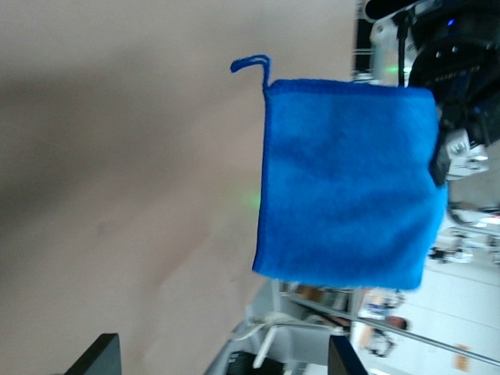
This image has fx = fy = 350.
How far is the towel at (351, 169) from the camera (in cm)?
26.6
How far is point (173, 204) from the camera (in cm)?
65.0
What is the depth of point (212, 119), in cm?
70.1
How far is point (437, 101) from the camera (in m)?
0.288
